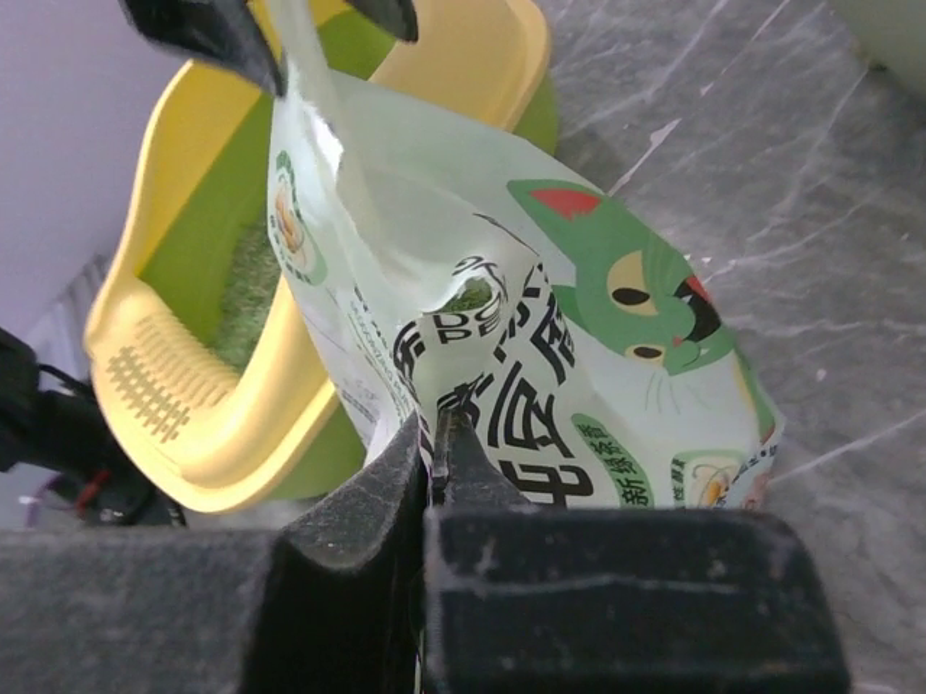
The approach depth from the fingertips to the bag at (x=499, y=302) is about 1.0 in.
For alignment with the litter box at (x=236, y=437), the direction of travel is left.
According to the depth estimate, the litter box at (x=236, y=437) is 12.6 in from the camera.
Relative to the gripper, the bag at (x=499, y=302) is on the right.
